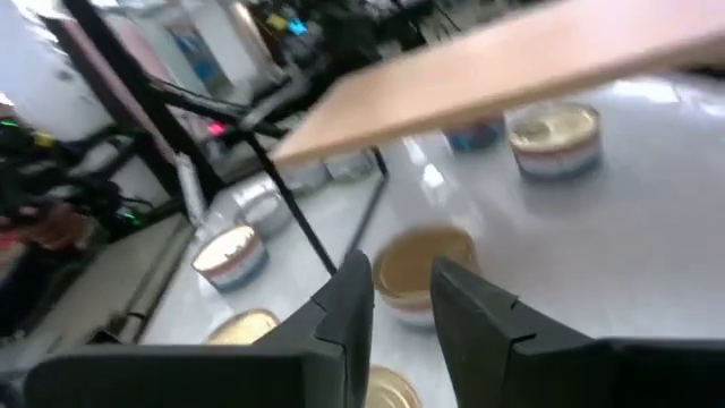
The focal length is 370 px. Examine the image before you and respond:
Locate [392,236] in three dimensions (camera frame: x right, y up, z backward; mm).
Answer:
(27, -33, -390)

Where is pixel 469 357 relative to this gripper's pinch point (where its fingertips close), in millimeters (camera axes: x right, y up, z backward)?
(10, -13, 35)

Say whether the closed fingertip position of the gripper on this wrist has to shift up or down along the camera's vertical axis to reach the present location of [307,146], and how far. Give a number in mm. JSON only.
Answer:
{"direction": "up", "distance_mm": 66}

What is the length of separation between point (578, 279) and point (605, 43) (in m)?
0.155

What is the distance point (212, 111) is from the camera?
0.746m

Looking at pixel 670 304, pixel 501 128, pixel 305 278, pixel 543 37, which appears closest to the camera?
pixel 670 304

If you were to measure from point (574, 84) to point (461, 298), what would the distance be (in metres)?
0.185

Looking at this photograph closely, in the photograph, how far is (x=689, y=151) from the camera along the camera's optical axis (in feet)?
1.016

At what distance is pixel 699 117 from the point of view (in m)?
0.339

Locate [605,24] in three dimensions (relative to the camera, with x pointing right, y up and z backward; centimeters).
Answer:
(15.6, 11.9, -23.8)

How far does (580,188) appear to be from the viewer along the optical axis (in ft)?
1.081

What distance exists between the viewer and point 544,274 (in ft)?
0.899

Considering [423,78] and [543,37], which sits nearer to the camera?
[543,37]

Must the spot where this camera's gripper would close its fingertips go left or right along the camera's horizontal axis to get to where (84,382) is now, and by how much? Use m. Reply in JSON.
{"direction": "left", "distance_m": 0.038}

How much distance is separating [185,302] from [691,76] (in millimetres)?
649

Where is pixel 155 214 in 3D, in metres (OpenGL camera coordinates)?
(-0.508, -0.023, -0.873)

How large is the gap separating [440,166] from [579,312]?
0.262 m

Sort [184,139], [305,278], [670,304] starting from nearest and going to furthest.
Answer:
[670,304]
[305,278]
[184,139]

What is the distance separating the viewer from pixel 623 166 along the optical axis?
330 mm

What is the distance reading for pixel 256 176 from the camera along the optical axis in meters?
0.803

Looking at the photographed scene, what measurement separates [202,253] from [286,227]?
0.113 m

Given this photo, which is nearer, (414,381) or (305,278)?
(414,381)

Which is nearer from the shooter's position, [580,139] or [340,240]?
[580,139]

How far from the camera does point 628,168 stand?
0.325 metres

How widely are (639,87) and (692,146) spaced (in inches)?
5.67

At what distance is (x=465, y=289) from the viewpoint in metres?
0.080

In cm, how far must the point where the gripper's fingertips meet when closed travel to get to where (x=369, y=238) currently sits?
29.6
